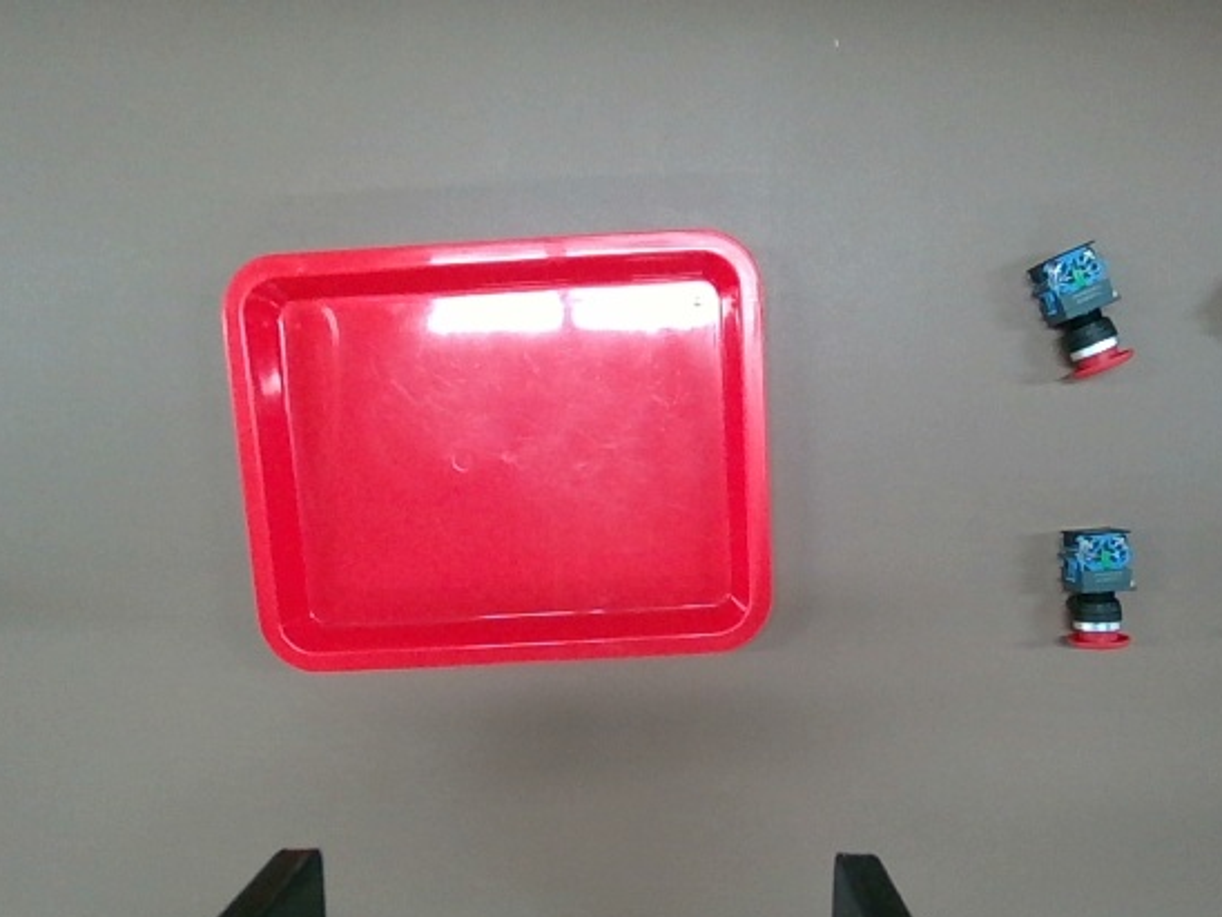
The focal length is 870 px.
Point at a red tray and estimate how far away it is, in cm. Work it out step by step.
Location: (496, 447)
Opposite edges: (242, 467), (767, 438)
Size in the image = sqrt((767 - 242)**2 + (467 - 438)**2) = 526 px
Real size ~ 33.7 cm
Depth = focal length * real size / size in the image = 870 * 33.7 / 526 = 55.7 cm
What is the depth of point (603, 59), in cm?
54.7
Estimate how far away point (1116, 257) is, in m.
0.562
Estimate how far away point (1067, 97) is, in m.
0.546
